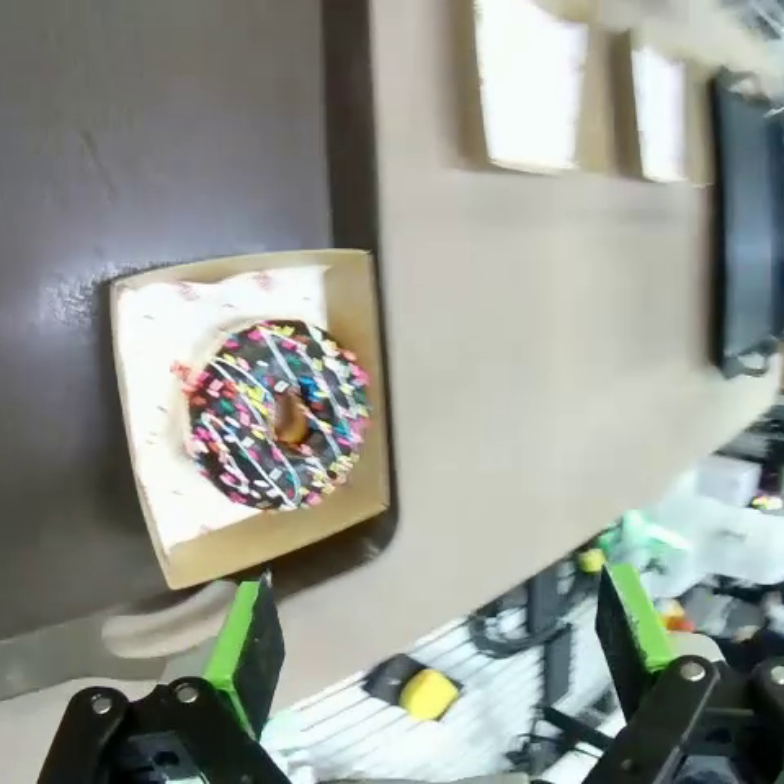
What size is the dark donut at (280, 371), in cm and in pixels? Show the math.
Physical size ≈ 8.9 cm
Edge pixels: (278, 320), (278, 508)
Size in pixels = 508 - 320 = 188 px
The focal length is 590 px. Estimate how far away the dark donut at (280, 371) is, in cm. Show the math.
Distance from the camera = focal length · physical size / size in pixels = 590 · 8.9 / 188 = 27.9 cm
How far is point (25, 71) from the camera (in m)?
0.191
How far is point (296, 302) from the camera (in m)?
0.298
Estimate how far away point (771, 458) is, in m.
2.268
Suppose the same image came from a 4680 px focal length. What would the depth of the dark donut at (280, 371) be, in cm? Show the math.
Distance from the camera = focal length · physical size / size in pixels = 4680 · 8.9 / 188 = 221.6 cm
